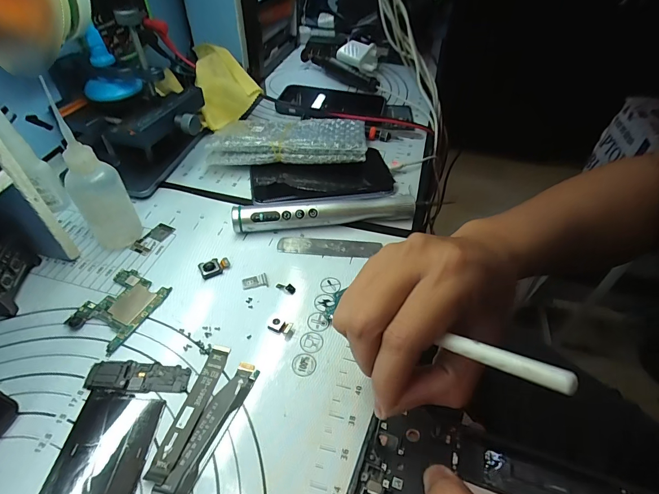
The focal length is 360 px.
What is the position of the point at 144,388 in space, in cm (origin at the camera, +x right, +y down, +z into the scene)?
(-12.1, 9.3, 23.7)

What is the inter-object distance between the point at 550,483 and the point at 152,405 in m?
0.24

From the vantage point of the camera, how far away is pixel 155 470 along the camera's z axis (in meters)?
0.20

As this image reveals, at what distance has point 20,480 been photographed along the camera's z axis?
0.20 metres

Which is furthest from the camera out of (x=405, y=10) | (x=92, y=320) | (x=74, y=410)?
(x=405, y=10)

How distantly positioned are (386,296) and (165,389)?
0.16 m

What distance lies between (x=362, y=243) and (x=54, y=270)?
262 millimetres

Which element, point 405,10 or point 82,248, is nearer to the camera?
point 82,248

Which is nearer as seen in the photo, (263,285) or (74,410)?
(74,410)

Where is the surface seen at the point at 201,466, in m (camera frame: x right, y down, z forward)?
(-0.074, 0.126, 0.209)

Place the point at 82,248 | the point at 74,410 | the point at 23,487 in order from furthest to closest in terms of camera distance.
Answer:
the point at 82,248, the point at 74,410, the point at 23,487

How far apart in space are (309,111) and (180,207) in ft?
0.68

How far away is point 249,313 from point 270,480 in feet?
0.37

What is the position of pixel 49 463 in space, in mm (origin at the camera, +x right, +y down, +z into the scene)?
(-159, 124, 207)

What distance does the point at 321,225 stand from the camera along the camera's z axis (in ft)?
1.11

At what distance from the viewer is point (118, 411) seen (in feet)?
0.75

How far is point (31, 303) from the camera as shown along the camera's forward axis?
28.1 cm

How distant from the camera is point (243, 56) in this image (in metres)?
0.51

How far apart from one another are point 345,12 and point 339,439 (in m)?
0.70

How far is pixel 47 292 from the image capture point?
0.29 metres

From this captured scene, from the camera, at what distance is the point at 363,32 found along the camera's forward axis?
62.5 cm

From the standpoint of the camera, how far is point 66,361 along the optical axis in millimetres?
249

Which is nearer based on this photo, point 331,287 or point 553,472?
point 553,472
